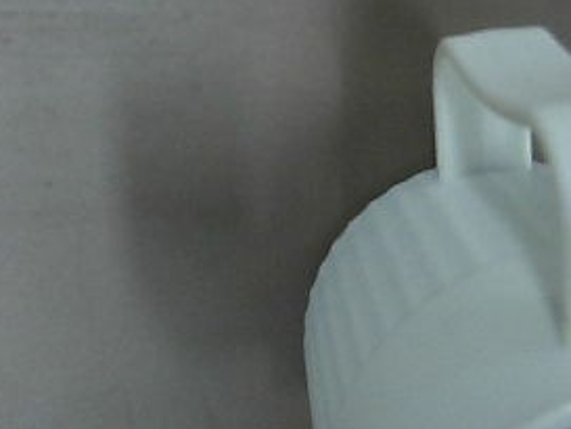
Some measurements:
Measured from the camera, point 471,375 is 12.3 cm away.
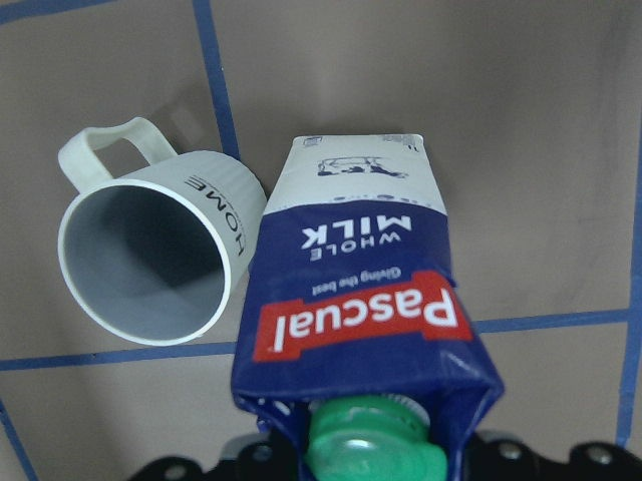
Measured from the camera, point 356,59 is 26.2 cm away.
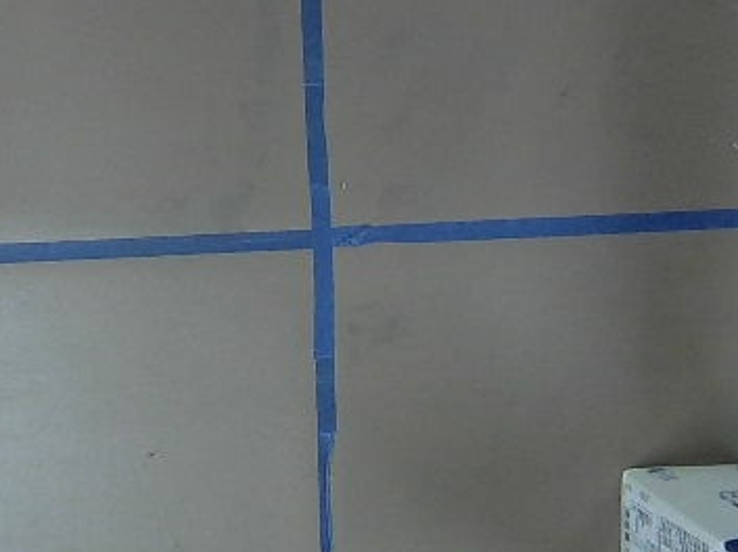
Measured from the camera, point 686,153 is 51.4 cm away.
